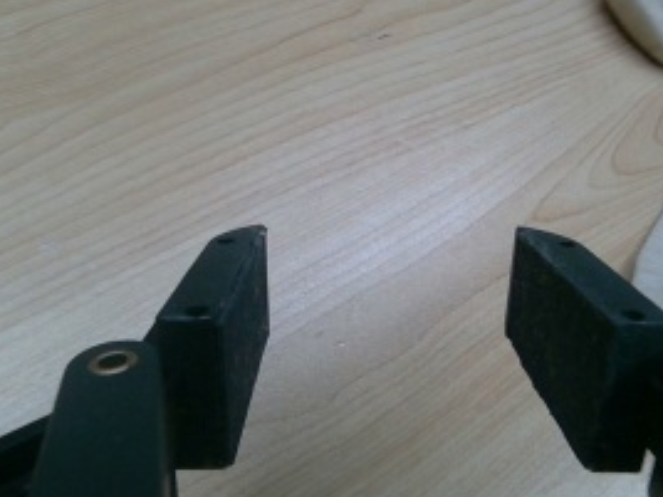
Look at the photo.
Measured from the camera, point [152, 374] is 6.6 centimeters away.
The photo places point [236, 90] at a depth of 21.0 centimeters.
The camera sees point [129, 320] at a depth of 15.6 centimeters.
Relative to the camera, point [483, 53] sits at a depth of 23.6 centimeters.
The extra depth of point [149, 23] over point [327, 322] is 6.7 centimeters.
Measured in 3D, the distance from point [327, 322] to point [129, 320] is 5.7 centimeters.
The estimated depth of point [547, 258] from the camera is 8.9 centimeters.
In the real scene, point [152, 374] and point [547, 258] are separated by 6.4 centimeters, point to point.
